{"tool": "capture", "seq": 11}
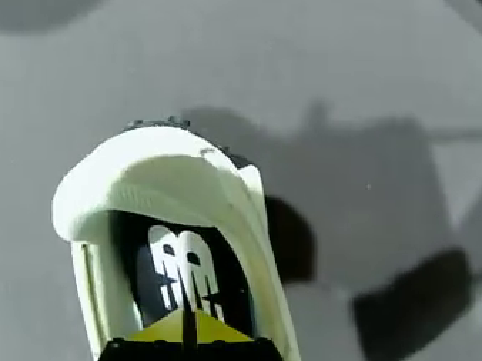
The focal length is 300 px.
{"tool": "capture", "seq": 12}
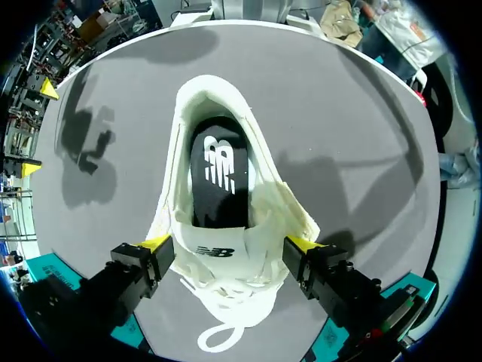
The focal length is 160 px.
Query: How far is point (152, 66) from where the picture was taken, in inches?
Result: 8.7 inches
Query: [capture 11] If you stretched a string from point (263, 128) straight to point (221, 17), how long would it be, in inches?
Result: 3.5 inches
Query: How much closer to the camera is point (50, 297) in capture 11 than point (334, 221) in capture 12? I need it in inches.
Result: 1.1 inches
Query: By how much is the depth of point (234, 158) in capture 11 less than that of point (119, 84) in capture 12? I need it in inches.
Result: 1.3 inches
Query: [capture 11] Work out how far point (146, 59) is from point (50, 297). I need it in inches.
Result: 7.3 inches
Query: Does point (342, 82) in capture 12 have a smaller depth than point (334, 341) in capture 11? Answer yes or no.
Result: No
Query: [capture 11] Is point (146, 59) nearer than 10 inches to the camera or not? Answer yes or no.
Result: Yes
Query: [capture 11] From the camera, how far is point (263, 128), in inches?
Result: 7.6 inches
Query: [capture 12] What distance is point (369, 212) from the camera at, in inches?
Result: 7.9 inches
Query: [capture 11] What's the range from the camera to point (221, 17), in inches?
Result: 7.8 inches
